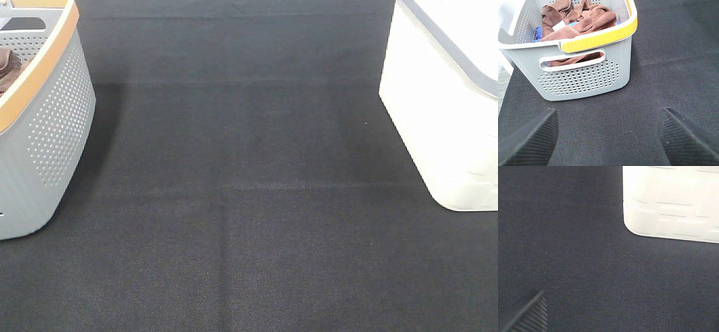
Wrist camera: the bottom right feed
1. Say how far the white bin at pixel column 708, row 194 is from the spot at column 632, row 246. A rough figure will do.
14 cm
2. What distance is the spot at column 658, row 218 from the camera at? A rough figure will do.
40 cm
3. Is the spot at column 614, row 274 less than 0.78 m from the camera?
yes
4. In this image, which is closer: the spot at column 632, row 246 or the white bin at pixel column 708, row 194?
the white bin at pixel column 708, row 194
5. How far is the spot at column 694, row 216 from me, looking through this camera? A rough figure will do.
38 cm
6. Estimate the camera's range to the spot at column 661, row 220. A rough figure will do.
40 cm
